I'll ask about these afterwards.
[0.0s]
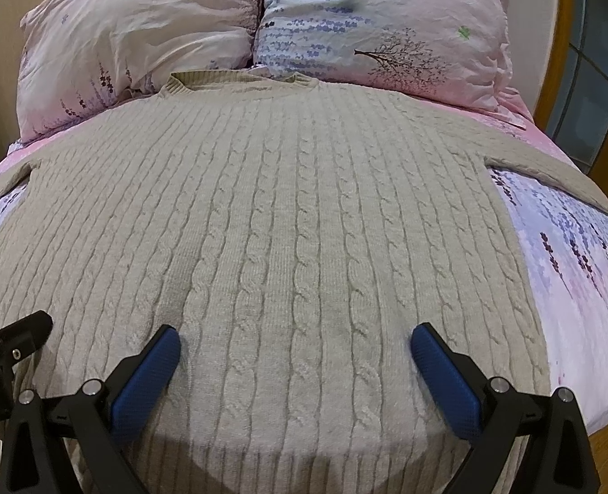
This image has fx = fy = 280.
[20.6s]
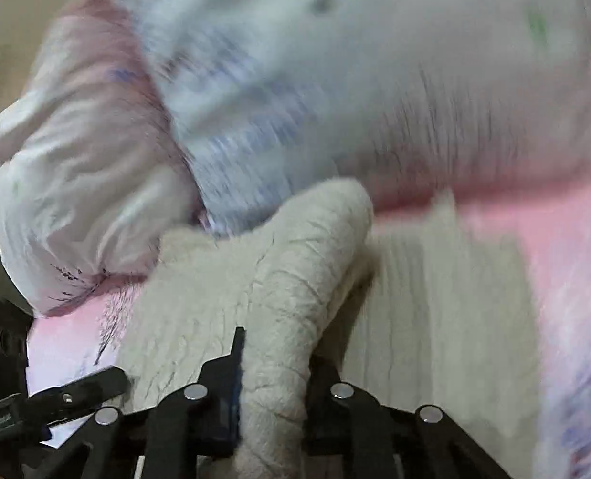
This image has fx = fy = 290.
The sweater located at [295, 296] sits 4.0 inches from the camera.
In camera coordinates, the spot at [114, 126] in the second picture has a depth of 8.9 inches.
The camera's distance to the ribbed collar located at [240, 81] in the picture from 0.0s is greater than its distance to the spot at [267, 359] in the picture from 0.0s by 9.3 inches.
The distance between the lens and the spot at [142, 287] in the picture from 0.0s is 4.8 inches.
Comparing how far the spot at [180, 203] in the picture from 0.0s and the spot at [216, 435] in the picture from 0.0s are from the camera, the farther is the spot at [180, 203] in the picture from 0.0s.
